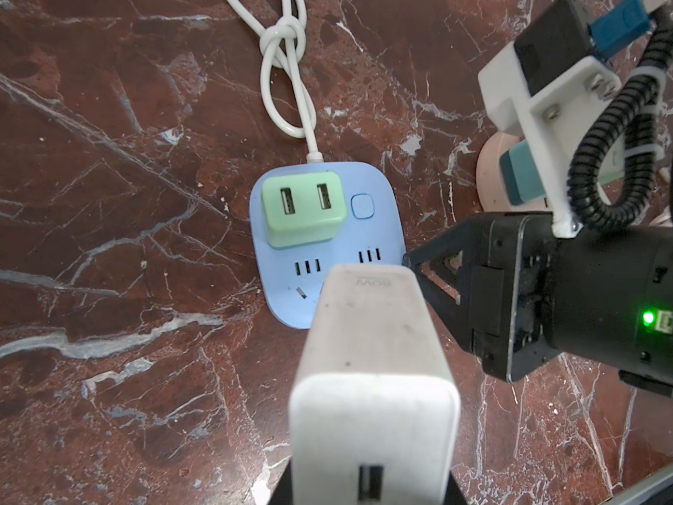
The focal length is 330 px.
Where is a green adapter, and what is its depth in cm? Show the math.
Position in the image: (304, 200)
Endpoints: (264, 214), (345, 202)
Size in the image = √((345 - 264)² + (214 - 202)²) = 82 px
Actual size ≈ 4.0 cm
Depth = focal length · actual size / size in the image = 330 · 4.0 / 82 = 16.1 cm
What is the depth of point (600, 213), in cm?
12.5
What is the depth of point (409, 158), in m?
0.270
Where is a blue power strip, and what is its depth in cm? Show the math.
Position in the image: (294, 268)
Endpoints: (256, 255), (401, 226)
Size in the image = √((401 - 256)² + (255 - 226)²) = 148 px
Actual size ≈ 9.8 cm
Depth = focal length · actual size / size in the image = 330 · 9.8 / 148 = 21.9 cm
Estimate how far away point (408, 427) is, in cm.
6.0
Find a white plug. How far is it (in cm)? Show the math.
Position in the image: (375, 399)
Endpoints: (289, 418), (458, 418)
Size in the image = 458 - 289 = 169 px
Actual size ≈ 3.1 cm
Depth = focal length · actual size / size in the image = 330 · 3.1 / 169 = 6.1 cm
